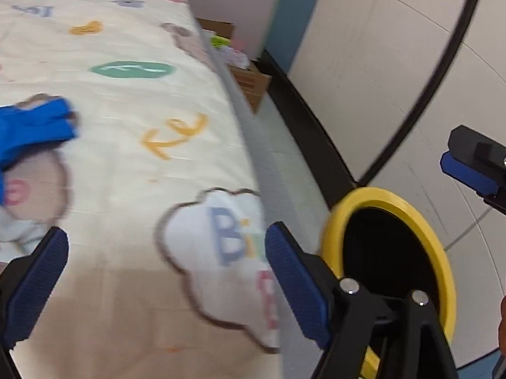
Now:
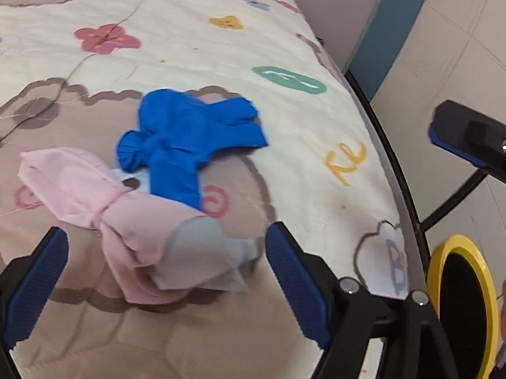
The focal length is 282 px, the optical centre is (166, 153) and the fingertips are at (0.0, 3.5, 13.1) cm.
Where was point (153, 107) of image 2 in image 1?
out of view
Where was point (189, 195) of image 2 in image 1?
out of view
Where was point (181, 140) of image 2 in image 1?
out of view
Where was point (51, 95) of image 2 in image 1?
out of view
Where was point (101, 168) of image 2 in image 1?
out of view
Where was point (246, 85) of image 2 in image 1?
[76, 85]
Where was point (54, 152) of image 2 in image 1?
out of view
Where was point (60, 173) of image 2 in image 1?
out of view
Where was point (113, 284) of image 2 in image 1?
out of view
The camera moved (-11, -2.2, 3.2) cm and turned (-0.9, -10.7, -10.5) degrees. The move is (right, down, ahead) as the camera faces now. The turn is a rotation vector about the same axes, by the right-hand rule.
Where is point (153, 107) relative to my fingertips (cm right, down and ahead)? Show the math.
In image 1: out of view, so can't triangulate
Depth by eye ≈ 19.5 cm
Right of the camera = (x - centre x) * depth / focal length = (153 - 166) * 19.5 / 282 = -0.9 cm
Down from the camera = (y - centre y) * depth / focal length = (107 - 153) * 19.5 / 282 = -3.2 cm
Offset = (right, down, depth) - fingertips = (-0.9, -3.2, 19.5) - (0.0, 3.5, 13.1) = (-0.9, -6.7, 6.4) cm
Between the fingers? no
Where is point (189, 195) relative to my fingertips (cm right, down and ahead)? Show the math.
In image 1: out of view, so can't triangulate
Depth by eye ≈ 16.9 cm
Right of the camera = (x - centre x) * depth / focal length = (189 - 166) * 16.9 / 282 = 1.4 cm
Down from the camera = (y - centre y) * depth / focal length = (195 - 153) * 16.9 / 282 = 2.5 cm
Offset = (right, down, depth) - fingertips = (1.4, 2.5, 16.9) - (0.0, 3.5, 13.1) = (1.4, -1.0, 3.8) cm
Between the fingers? no
